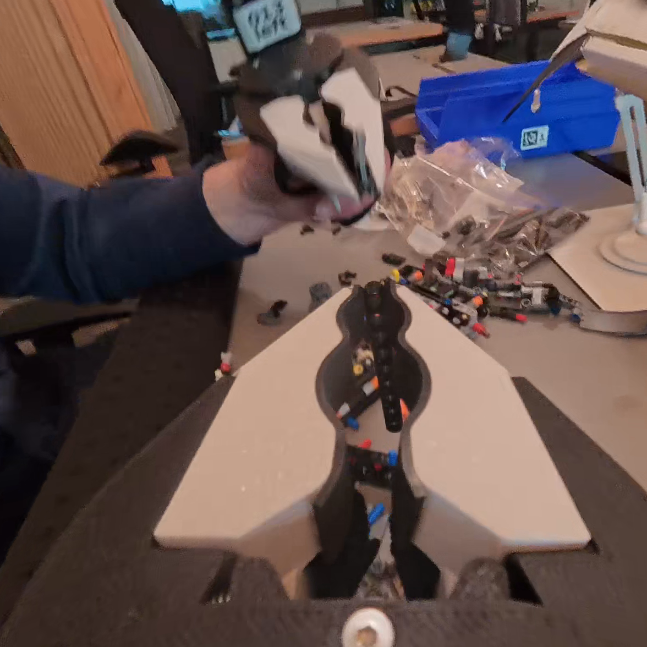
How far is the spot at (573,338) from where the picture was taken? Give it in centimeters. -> About 33.1 cm
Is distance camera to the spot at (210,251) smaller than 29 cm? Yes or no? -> No
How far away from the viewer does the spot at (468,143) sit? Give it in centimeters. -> About 53.3 cm
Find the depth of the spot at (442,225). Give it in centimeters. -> About 49.4 cm
